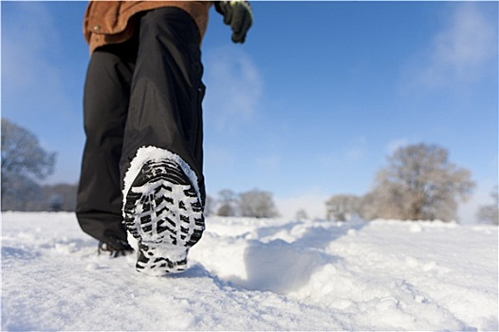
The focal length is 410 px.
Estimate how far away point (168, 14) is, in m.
1.261
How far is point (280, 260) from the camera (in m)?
1.347
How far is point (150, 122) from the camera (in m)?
1.065
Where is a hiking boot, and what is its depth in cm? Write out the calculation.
Position in the image: (162, 213)
Endpoints: (157, 149), (167, 272)
Size in the image = sqrt((167 - 157)^2 + (272 - 149)^2) = 123 px
True size ≈ 28.3 cm
Distance from the camera = focal length * true size / size in the image = 410 * 28.3 / 123 = 94.3 cm
